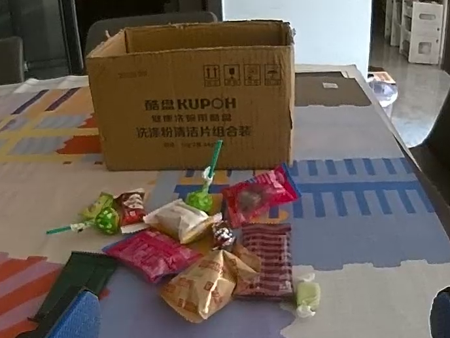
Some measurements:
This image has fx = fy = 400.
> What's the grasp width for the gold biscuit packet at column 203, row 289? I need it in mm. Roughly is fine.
38mm
